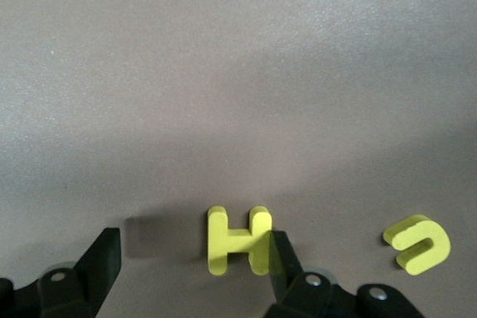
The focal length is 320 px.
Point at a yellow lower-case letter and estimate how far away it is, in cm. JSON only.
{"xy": [419, 241], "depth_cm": 15.5}
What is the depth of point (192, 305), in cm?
16.2
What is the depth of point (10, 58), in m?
0.147
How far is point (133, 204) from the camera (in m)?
0.155
